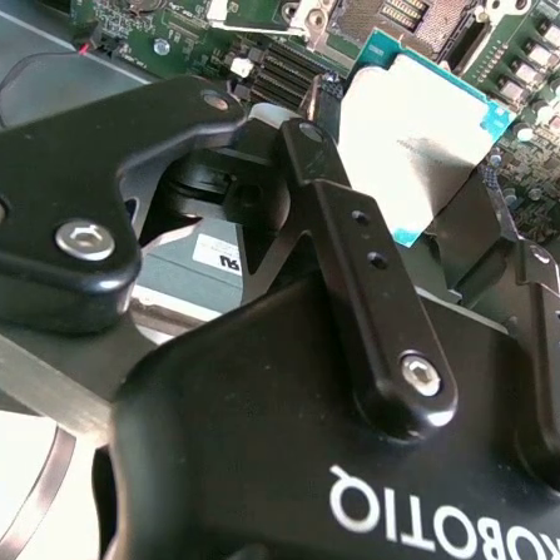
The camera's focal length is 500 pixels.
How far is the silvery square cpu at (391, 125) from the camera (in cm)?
13.8
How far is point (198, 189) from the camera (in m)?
0.10
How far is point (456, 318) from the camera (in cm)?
8.4
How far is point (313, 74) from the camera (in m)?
0.26
